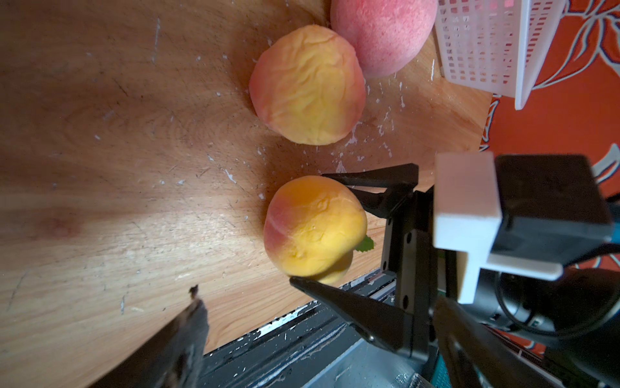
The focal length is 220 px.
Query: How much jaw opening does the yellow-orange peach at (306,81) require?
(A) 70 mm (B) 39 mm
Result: A
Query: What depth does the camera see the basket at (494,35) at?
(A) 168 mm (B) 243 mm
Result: B
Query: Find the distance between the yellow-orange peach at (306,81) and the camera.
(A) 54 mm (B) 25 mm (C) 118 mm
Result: C
